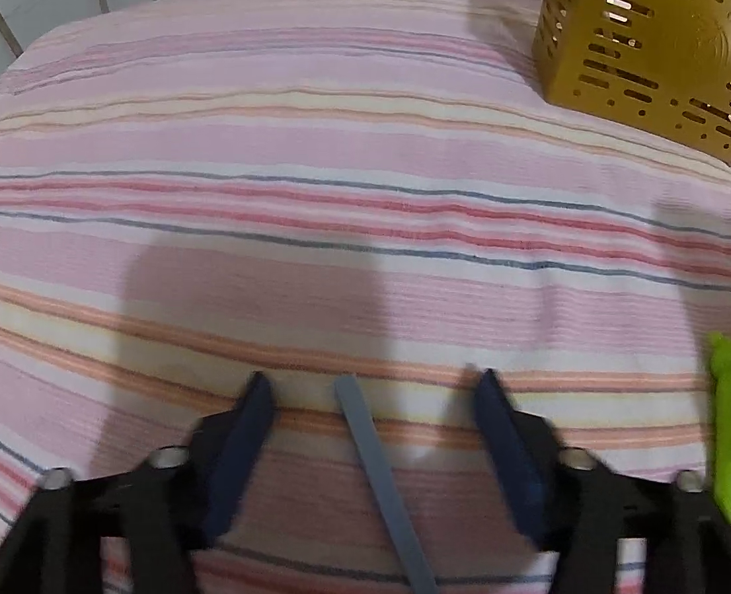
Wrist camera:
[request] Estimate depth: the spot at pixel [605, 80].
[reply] Around 174 millimetres.
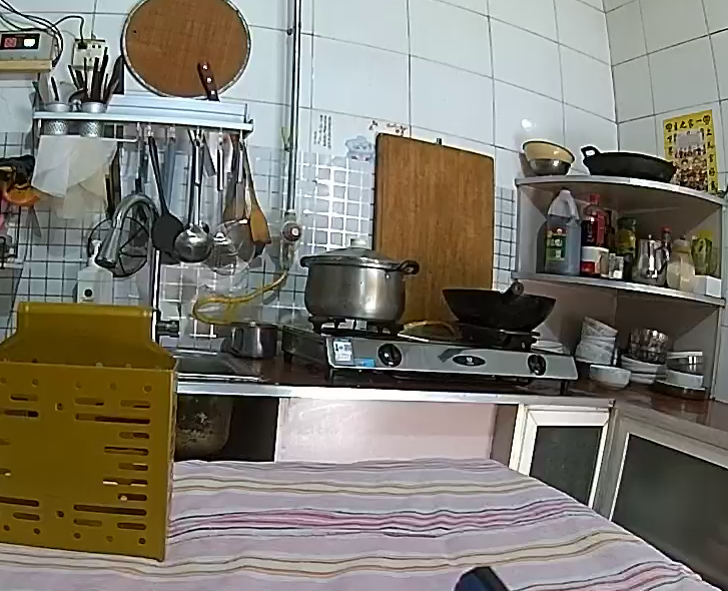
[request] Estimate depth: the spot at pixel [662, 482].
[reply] Around 1384 millimetres.
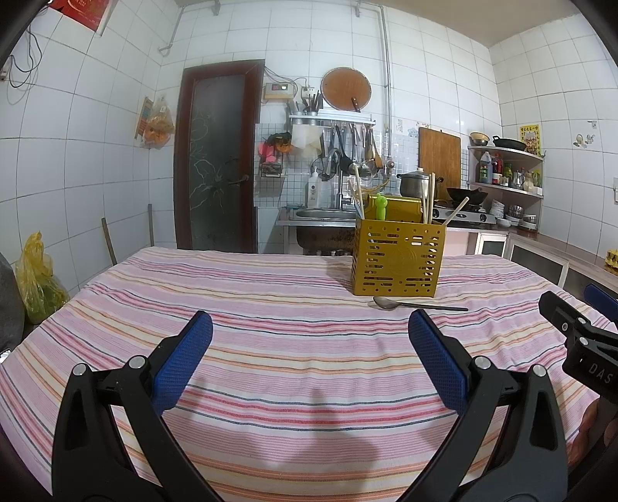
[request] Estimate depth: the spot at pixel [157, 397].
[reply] Around 51 millimetres.
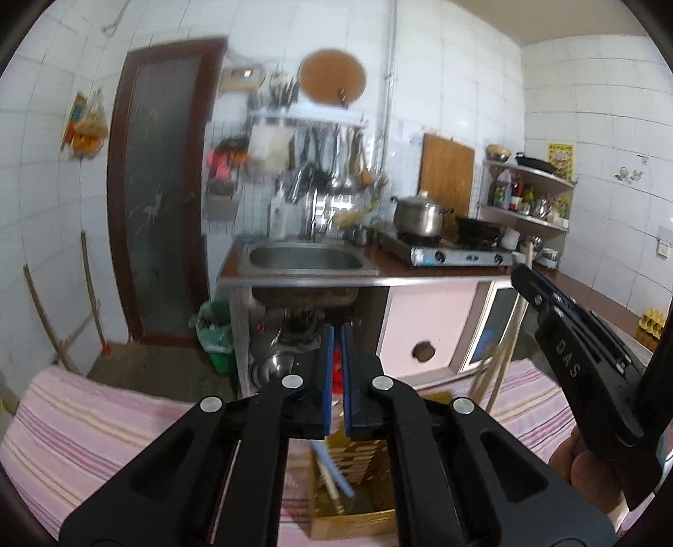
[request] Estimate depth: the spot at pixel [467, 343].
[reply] Around 1267 millimetres.
